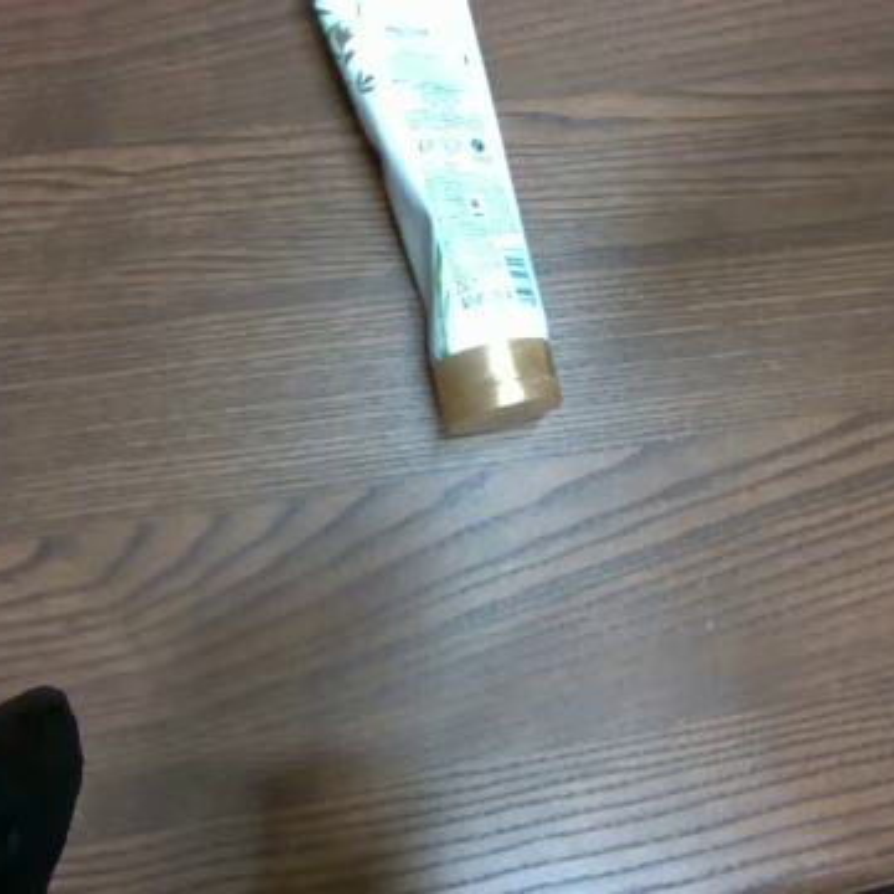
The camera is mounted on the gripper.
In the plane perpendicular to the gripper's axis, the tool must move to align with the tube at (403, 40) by 35 mm left and 78 mm up.
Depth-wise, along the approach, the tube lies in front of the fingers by 300 mm.
